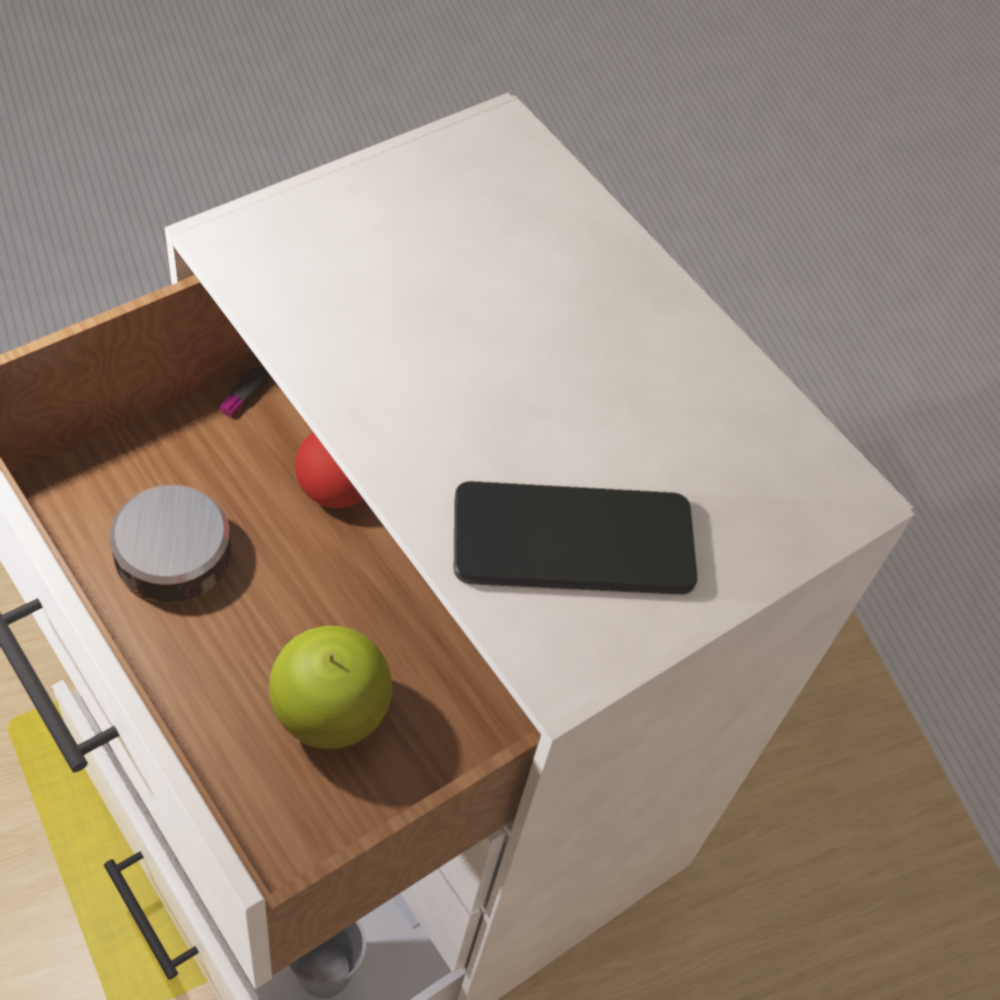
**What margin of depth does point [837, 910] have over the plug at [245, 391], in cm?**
Approximately 36.8 centimeters

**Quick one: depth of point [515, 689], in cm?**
Approximately 84.1 centimeters

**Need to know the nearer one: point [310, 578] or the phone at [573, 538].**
The phone at [573, 538]

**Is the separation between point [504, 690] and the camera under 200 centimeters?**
Yep

